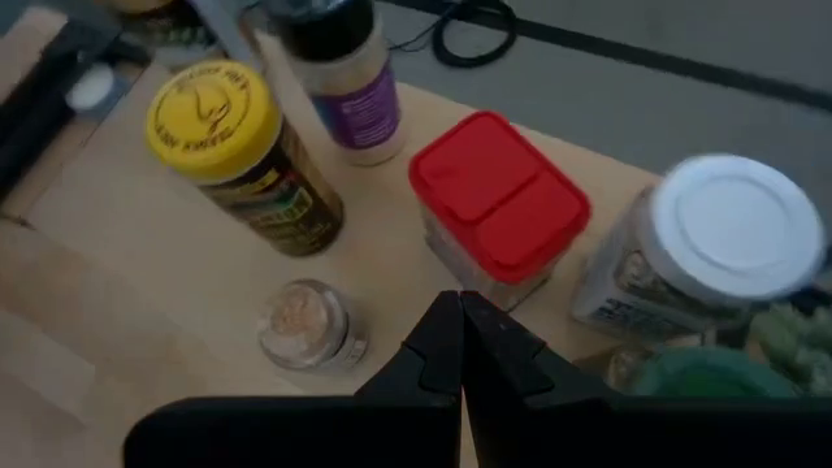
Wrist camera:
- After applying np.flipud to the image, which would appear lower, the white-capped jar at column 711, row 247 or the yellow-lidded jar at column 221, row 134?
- the yellow-lidded jar
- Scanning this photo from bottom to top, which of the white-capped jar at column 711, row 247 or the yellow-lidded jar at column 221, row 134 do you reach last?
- the yellow-lidded jar
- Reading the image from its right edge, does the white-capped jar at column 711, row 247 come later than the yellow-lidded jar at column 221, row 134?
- no
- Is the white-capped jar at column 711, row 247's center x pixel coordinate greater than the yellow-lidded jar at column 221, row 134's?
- yes
